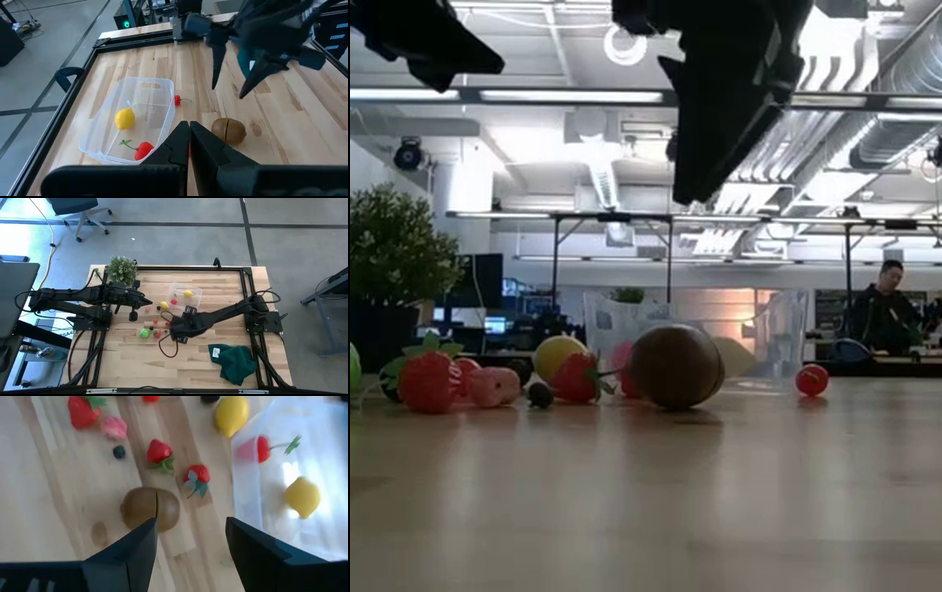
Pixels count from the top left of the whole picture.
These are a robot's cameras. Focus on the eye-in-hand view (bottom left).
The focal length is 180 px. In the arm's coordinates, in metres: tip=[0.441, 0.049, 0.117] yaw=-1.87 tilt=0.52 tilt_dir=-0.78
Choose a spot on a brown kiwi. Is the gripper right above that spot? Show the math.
Brown kiwi: at (149, 510)
Going straight down, the gripper lands at: (166, 518)
Error right in the picture ≈ -0.019 m
Error up in the picture ≈ 0.009 m
Picture right, in the arm's axes = (cos(yaw), sin(yaw)) = (cos(-1.87), sin(-1.87)) = (-0.295, -0.956)
Picture up, in the arm's axes = (-sin(yaw), cos(yaw)) = (0.956, -0.295)
Move = error right × picture right + error up × picture up = -0.019 × (-0.295, -0.956) + 0.009 × (0.956, -0.295) = (0.014, 0.016) m
Target = tip + move = (0.441, 0.049) + (0.014, 0.016) = (0.455, 0.065) m
Length of the move = √(0.014² + 0.016²) = 0.021 m
Lined up (within 0.02 m)? 0.021 ≥ 0.02, so no
